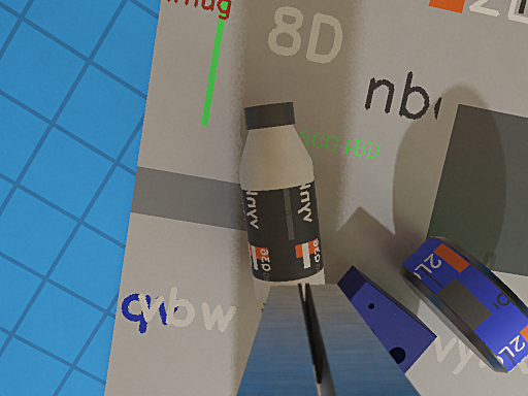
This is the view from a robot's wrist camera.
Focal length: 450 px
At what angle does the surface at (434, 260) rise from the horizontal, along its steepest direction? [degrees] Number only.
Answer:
75
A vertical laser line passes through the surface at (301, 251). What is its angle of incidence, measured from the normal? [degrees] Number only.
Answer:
20
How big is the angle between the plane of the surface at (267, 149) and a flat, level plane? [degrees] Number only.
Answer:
28
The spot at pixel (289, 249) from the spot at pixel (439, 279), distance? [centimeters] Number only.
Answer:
9
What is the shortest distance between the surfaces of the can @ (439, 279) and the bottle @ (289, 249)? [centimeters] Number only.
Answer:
5
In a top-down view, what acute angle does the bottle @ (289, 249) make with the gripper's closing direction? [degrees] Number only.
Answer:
84
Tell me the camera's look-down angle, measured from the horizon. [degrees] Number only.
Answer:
80
